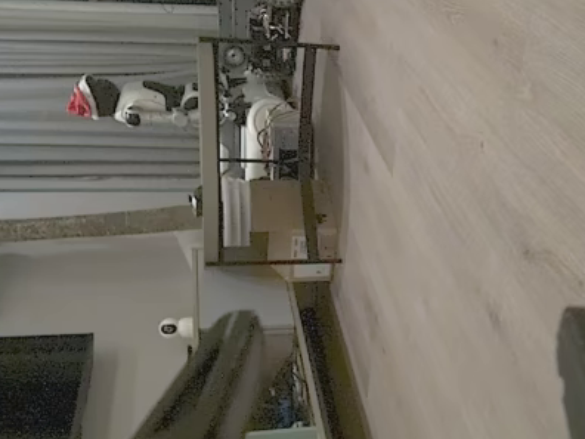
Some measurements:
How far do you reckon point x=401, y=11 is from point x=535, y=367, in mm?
Approximately 992 mm
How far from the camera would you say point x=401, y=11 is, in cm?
Approximately 175.0 cm
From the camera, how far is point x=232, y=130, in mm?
Approximately 3623 mm
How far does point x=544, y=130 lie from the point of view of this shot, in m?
Approximately 1.015 m
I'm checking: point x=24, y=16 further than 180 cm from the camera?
Yes
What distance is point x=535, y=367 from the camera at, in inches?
Approximately 42.2 in
